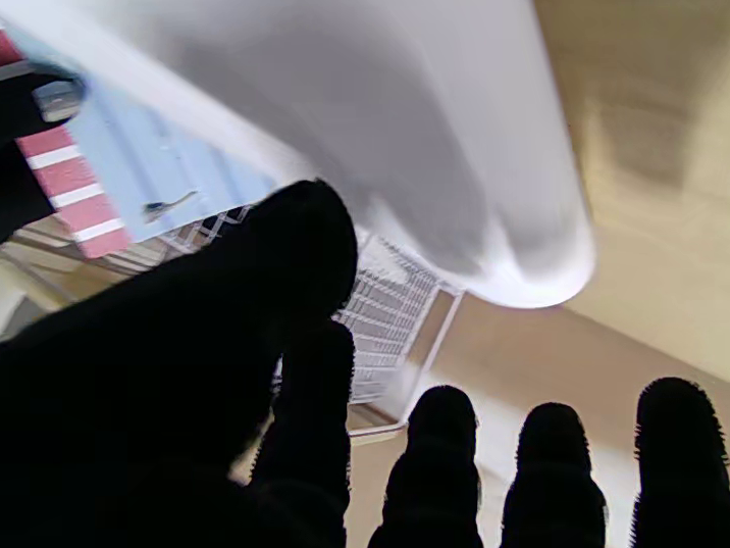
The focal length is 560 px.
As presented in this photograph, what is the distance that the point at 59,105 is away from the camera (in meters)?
0.237

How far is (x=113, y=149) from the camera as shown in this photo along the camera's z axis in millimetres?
252

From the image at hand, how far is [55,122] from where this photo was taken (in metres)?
0.238

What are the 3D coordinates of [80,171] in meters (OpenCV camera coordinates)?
(-0.131, -0.047, 0.253)

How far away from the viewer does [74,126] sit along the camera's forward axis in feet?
0.797

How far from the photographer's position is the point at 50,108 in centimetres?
23.6

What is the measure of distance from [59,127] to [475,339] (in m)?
0.390

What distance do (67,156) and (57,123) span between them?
0.015 metres

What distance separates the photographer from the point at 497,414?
50.6cm

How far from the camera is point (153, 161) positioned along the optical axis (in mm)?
260

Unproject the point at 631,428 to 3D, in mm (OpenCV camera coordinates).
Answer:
(225, 130, 476)

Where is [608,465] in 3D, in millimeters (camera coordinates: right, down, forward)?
(205, 161, 476)

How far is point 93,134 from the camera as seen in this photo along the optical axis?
24.7 cm

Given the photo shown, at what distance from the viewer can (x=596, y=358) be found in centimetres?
49.3
